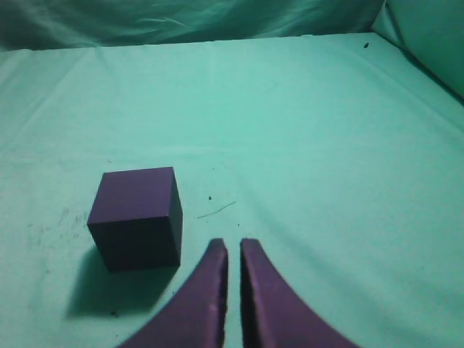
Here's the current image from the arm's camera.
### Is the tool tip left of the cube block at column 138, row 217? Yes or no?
no

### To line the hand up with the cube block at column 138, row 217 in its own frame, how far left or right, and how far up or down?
6.0 cm to the left, then 6.1 cm down

